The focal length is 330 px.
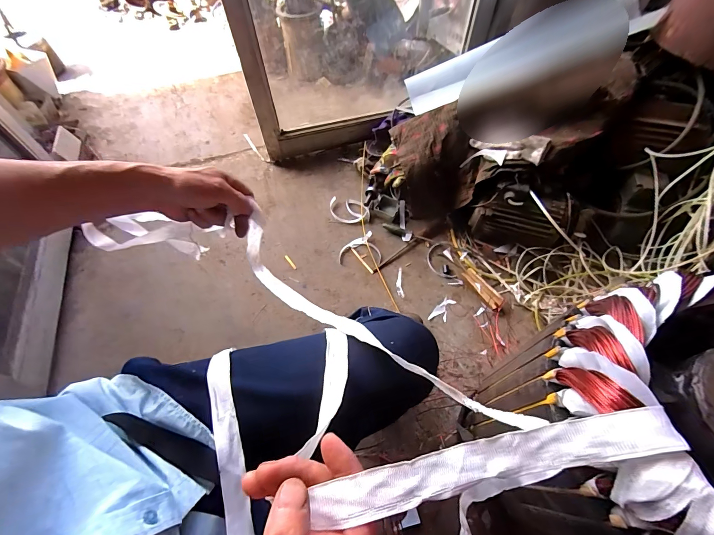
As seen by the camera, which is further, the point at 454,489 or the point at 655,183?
the point at 655,183

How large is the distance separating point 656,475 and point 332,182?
111.3 centimetres

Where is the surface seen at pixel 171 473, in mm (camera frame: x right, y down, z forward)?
(-184, 204, 322)

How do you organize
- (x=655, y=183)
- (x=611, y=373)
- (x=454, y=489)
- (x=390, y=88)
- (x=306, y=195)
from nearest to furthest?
(x=454, y=489) < (x=611, y=373) < (x=655, y=183) < (x=306, y=195) < (x=390, y=88)

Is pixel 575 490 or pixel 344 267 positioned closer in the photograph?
pixel 575 490

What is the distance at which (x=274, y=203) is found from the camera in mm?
1120

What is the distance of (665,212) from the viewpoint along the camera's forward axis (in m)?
0.845

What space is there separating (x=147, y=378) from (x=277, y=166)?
0.969m

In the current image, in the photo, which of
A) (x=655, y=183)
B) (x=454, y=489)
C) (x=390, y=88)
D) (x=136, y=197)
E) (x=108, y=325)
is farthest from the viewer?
(x=390, y=88)

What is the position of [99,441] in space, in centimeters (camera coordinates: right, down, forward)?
(-23.8, 16.1, 30.1)

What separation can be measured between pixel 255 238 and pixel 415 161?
1.715 feet

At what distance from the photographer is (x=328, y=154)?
1239mm

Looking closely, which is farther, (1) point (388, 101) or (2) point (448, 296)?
(1) point (388, 101)

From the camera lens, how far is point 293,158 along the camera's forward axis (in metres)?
1.220

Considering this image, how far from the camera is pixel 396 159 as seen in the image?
0.946 m

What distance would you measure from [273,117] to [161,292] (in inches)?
26.68

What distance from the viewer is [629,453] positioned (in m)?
0.198

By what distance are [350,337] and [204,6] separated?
8.018ft

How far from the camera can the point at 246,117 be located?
1.378 meters

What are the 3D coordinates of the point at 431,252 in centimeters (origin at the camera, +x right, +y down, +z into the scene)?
(23.3, -4.6, 101.2)

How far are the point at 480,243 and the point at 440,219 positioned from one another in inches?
5.67

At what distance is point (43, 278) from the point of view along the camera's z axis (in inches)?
34.90

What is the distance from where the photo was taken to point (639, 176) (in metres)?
0.845
